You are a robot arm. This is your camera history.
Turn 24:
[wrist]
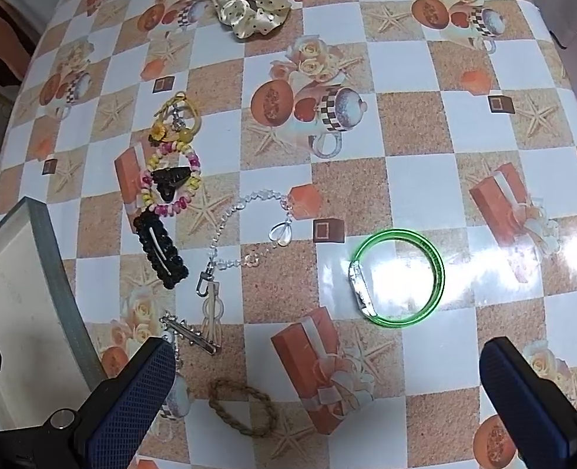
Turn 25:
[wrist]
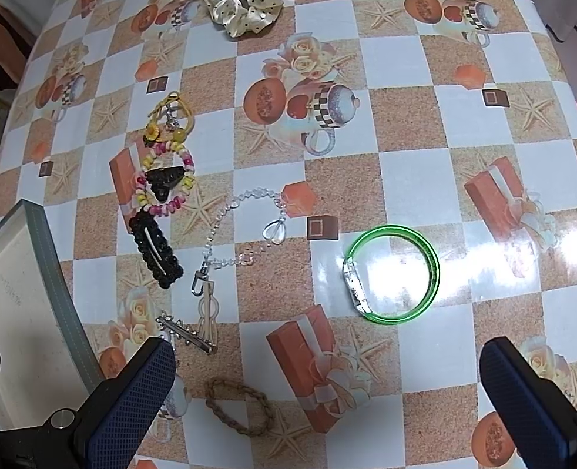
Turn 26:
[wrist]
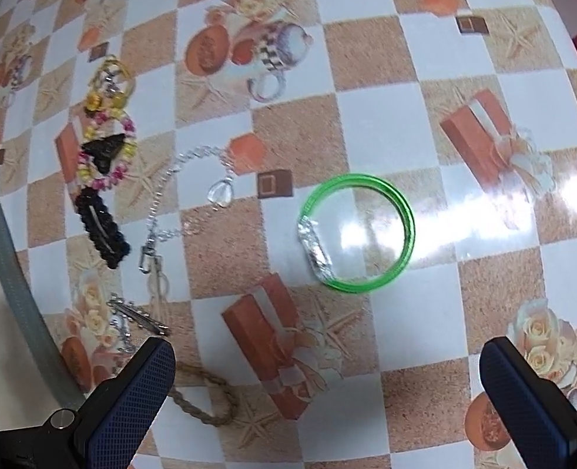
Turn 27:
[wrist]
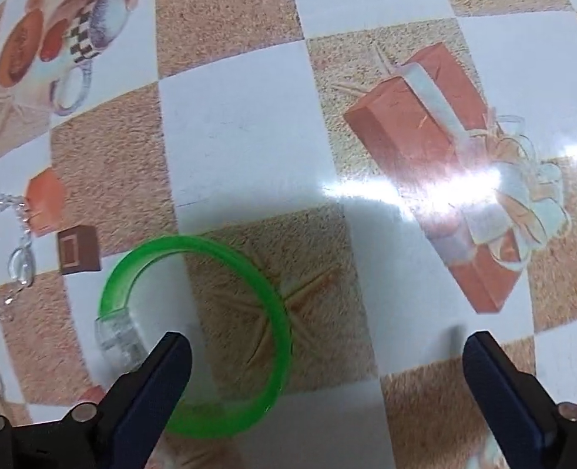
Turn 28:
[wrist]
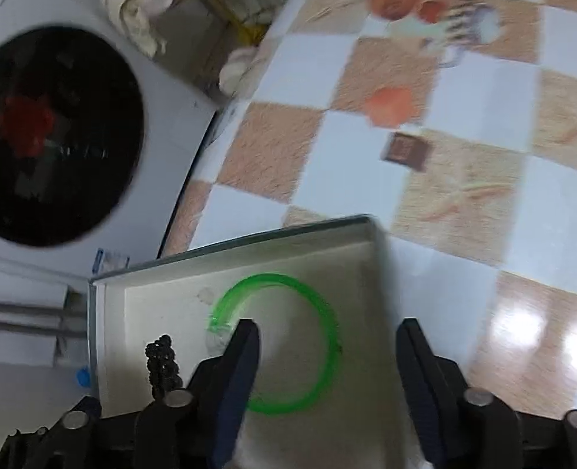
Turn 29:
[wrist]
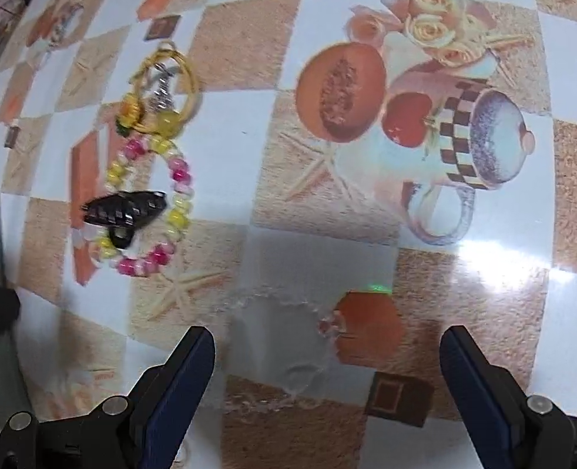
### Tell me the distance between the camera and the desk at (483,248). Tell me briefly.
Somewhere near 12.6 cm.

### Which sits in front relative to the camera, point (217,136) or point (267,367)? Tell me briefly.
Should be point (267,367).

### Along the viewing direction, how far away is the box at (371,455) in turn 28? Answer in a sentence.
The depth is 15.9 cm.

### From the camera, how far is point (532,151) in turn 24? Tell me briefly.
Around 26.8 cm.

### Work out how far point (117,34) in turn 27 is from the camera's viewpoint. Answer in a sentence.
Point (117,34) in turn 27 sits about 14.0 cm away.

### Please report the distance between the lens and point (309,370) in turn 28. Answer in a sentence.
I'd estimate 18.4 cm.

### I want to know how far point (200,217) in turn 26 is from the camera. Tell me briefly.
Close to 26.2 cm.

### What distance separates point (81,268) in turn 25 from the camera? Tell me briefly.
Looks like 33.7 cm.

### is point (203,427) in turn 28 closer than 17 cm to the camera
yes

